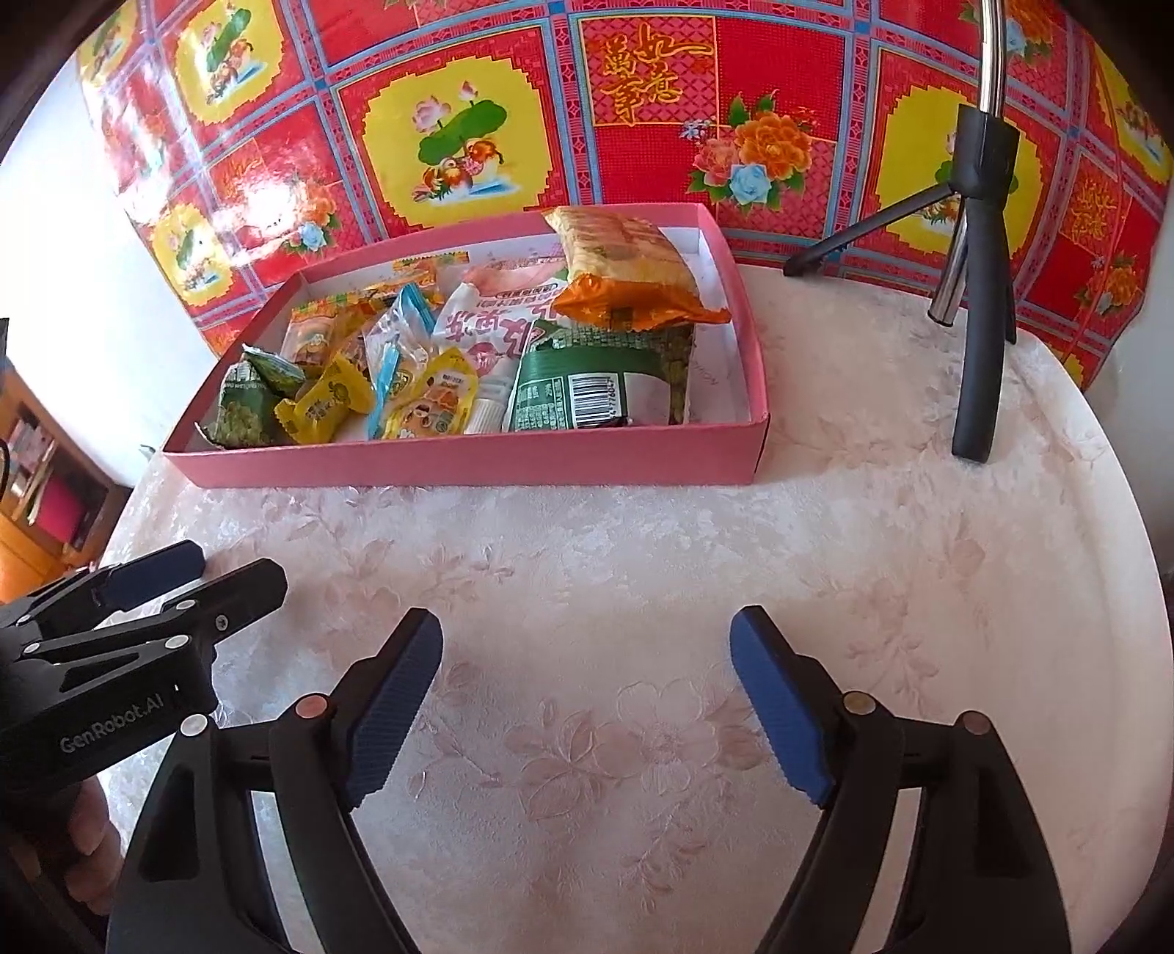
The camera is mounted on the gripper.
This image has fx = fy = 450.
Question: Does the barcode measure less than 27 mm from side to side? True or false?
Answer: true

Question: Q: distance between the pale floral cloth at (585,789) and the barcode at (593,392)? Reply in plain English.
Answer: As the crow flies, the pale floral cloth at (585,789) to the barcode at (593,392) is 111 mm.

